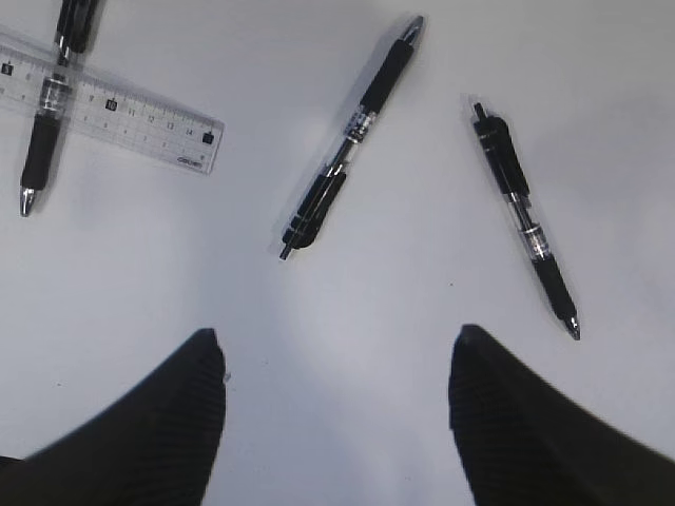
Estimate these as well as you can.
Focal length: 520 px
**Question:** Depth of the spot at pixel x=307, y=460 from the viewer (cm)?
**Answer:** The spot at pixel x=307, y=460 sits about 31.1 centimeters away.

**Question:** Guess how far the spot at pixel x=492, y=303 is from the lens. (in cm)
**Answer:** Looks like 30.2 centimeters.

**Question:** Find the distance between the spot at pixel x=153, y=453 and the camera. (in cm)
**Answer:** 7.6 centimeters, roughly.

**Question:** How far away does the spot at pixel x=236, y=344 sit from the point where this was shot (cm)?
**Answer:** It's 29.8 centimeters away.

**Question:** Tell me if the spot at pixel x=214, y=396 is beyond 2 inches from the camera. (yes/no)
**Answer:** Yes.

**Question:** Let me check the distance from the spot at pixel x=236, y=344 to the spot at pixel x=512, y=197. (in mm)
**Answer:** The distance is about 175 millimeters.

